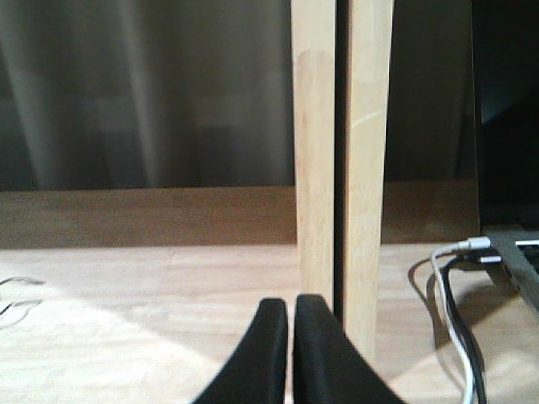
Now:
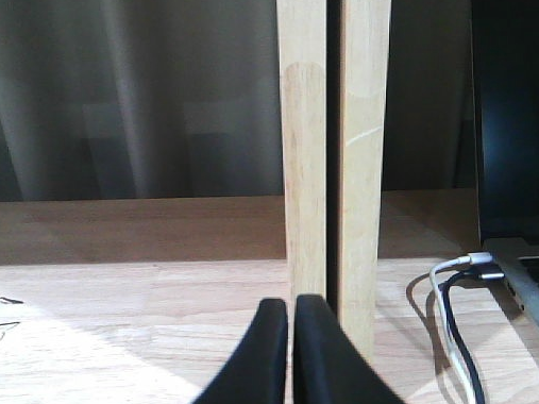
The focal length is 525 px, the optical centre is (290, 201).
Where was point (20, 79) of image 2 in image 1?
[38, 73]
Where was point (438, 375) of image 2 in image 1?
[437, 350]
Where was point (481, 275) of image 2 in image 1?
[479, 259]
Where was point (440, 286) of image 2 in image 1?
[440, 269]
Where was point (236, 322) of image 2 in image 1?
[247, 302]
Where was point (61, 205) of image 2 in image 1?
[76, 194]
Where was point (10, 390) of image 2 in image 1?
[35, 361]
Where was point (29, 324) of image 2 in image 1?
[51, 303]
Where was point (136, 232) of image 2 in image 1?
[149, 219]
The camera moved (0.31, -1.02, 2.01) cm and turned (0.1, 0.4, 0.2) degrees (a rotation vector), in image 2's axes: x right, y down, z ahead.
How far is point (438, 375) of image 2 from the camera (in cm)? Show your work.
Same point in image 1: (437, 350)
Lens distortion: small
With the camera's turn undone = (437, 350) rotated by (-0.1, -0.4, -0.2) degrees = (434, 350)
Parallax in y = 350 - 375 = -25 px
Pixels from centre = 350 - 201 = 149 px
Depth = (focal length * move down - pixels from centre * move ahead) / parallax = (525 * (-1.02) - 149 * 2.01) / (-25) = (-535.5 - 299.49) / (-25) = -834.99 / (-25) = 33.4 cm
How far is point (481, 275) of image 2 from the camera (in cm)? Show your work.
Same point in image 1: (479, 259)
Lens distortion: small
With the camera's turn undone = (479, 259) rotated by (-0.1, -0.4, -0.2) degrees = (475, 259)
Parallax in y = 259 - 275 = -16 px
Pixels from centre = 259 - 201 = 58 px
Depth = (focal length * move down - pixels from centre * move ahead) / parallax = (525 * (-1.02) - 58 * 2.01) / (-16) = (-535.5 - 116.58) / (-16) = -652.08 / (-16) = 40.8 cm
